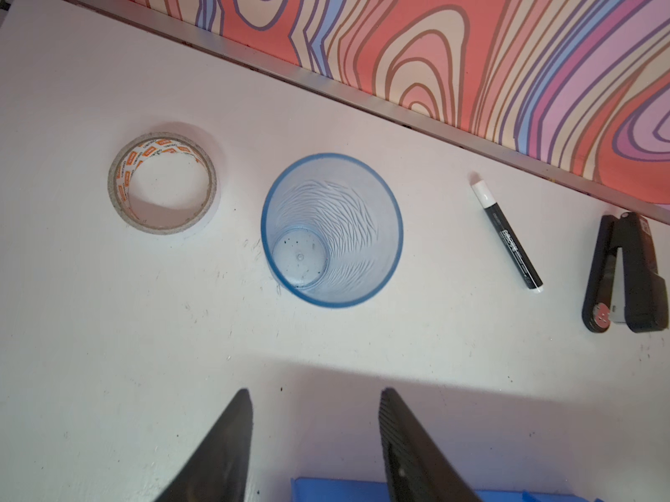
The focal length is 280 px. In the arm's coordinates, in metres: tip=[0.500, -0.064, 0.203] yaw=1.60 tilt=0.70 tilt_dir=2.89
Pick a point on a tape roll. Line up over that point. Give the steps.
Tape roll: pixel (163, 186)
Going straight down, the gripper lands at: (271, 342)
Offset right in the image ≈ -0.108 m
Offset up in the image ≈ 0.141 m
Image right, in the arm's axes = (cos(yaw), sin(yaw)) = (cos(1.60), sin(1.60)) = (-0.029, 1.000)
Image up, in the arm's axes = (-sin(yaw), cos(yaw)) = (-1.000, -0.029)
Move = offset right * image right + offset up * image up = -0.108 * (-0.029, 1.000) + 0.141 * (-1.000, -0.029) = (-0.138, -0.112) m
Target = tip + move = (0.500, -0.064) + (-0.138, -0.112) = (0.362, -0.176) m
Length of the move = sqrt((-0.138)^2 + (-0.112)^2) = 0.178 m
Lined up before moving (within 0.02 m)? 0.178 >= 0.02, so no
